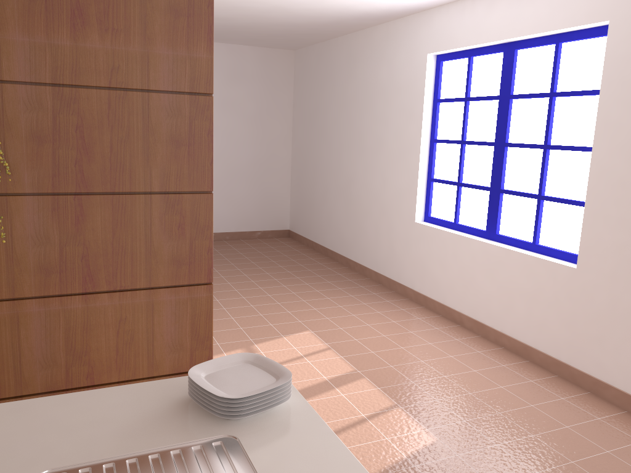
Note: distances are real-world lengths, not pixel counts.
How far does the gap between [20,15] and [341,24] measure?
3.86 m

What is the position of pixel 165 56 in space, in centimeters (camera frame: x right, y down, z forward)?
(-59, -70, 213)

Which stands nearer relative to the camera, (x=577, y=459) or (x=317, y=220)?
(x=577, y=459)

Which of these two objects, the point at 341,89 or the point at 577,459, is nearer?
the point at 577,459

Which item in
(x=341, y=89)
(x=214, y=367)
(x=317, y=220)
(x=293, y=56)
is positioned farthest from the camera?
(x=293, y=56)

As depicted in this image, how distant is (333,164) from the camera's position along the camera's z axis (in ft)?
20.6

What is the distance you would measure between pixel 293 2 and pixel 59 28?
2.86 meters

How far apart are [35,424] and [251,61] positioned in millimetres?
6343

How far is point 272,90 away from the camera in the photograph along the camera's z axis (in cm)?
717

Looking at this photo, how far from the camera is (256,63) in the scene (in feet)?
23.0

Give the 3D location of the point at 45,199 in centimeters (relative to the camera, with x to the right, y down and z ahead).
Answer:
(-101, -14, 206)

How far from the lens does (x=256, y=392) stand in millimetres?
1278

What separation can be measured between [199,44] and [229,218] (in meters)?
5.16

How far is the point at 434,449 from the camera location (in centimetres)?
261

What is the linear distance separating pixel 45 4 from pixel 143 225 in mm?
870

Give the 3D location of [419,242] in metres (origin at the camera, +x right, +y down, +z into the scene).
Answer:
(0.92, 0.05, 4.81)

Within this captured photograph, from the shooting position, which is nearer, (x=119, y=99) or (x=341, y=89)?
(x=119, y=99)

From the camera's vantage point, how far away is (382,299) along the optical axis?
4930 millimetres

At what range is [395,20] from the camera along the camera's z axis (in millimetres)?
5000

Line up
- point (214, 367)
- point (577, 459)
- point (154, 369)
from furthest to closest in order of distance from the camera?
point (577, 459), point (154, 369), point (214, 367)

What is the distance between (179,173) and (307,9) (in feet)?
10.0

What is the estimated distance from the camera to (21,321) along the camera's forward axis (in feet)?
6.89

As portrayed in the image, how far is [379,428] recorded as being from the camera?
109 inches
